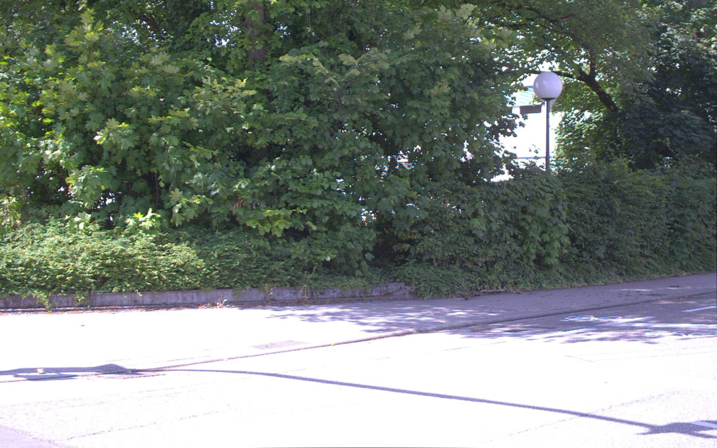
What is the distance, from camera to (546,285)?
2223cm

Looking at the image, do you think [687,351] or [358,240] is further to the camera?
[358,240]

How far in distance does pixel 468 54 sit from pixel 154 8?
18.4 ft

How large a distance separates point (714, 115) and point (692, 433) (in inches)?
912

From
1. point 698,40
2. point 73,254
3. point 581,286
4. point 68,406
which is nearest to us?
point 68,406

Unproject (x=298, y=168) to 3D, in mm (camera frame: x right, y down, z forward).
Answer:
(-857, -754, 19242)

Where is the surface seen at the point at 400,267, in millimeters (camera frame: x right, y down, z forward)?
(711, 759, 20474)

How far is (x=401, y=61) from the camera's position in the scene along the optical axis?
738 inches

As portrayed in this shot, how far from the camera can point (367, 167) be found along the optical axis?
19.7 meters

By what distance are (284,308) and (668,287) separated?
8123 mm

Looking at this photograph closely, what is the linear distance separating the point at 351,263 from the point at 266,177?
1.94 meters

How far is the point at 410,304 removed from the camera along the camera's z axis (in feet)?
61.5

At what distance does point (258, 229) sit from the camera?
62.1 feet

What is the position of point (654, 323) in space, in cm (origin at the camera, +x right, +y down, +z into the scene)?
(382, 132, 1640)

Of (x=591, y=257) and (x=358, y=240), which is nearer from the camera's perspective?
(x=358, y=240)

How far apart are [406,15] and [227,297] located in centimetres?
677

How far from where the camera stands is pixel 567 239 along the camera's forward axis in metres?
22.3

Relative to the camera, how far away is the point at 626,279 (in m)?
24.0

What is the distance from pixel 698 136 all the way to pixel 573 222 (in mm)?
7180

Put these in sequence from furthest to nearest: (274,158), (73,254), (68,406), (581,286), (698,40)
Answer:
1. (698,40)
2. (581,286)
3. (274,158)
4. (73,254)
5. (68,406)

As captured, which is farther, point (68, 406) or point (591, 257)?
point (591, 257)

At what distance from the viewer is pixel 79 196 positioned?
65.9ft

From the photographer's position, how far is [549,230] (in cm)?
2203
